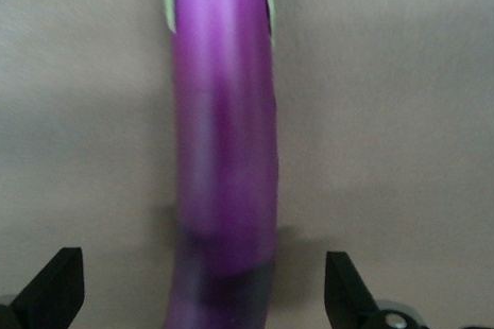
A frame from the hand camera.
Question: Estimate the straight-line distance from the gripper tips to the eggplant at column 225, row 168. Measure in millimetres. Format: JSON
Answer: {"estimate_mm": 56}

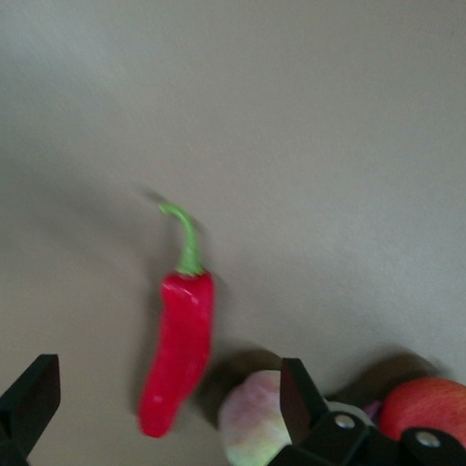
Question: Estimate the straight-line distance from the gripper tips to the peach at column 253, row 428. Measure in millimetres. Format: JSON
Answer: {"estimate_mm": 100}

